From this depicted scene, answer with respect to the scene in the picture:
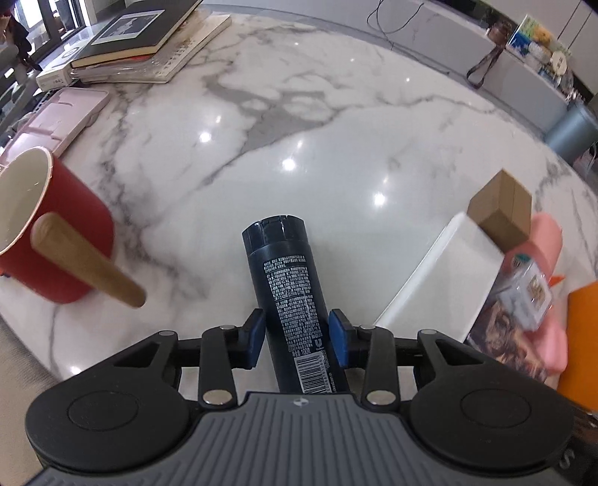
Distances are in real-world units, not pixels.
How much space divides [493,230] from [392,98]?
0.682ft

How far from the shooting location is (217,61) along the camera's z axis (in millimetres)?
298

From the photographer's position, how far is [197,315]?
0.183 metres

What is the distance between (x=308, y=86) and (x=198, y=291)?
0.258 meters

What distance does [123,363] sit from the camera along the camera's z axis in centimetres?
7.1

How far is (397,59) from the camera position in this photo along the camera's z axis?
355 millimetres

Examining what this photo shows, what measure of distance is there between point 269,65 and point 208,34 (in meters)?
0.130

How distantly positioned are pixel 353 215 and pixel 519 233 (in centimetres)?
14.9

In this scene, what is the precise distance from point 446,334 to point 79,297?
27.0 cm

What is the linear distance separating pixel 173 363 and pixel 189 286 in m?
0.116

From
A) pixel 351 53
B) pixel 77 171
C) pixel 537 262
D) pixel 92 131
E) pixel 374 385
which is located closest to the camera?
pixel 374 385

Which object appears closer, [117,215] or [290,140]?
[117,215]

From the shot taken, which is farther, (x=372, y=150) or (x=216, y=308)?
(x=372, y=150)

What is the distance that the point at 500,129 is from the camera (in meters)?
0.330

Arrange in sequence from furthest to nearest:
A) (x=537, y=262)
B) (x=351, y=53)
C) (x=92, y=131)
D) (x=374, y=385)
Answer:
(x=351, y=53) > (x=92, y=131) > (x=537, y=262) > (x=374, y=385)

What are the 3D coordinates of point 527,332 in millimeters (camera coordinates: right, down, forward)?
(187, 68, 165)

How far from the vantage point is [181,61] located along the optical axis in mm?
280

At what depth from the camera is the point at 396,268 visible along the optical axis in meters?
0.215

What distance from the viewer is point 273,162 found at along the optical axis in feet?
0.784

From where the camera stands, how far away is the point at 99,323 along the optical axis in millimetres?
168

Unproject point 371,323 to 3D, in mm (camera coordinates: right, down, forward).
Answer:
(53, 54, 196)

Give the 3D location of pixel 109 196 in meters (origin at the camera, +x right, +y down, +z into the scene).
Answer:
(-0.173, -0.048, 0.208)

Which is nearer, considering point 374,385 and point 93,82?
point 374,385
